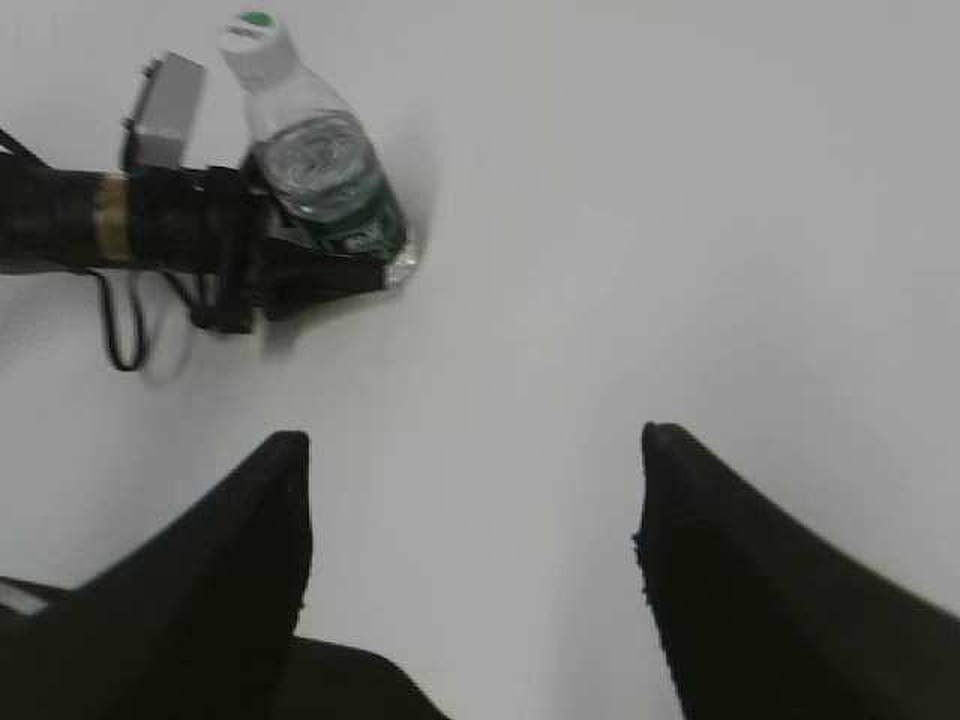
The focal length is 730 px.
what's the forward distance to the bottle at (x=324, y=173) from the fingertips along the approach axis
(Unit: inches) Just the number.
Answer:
11.0
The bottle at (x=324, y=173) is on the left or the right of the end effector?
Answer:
left
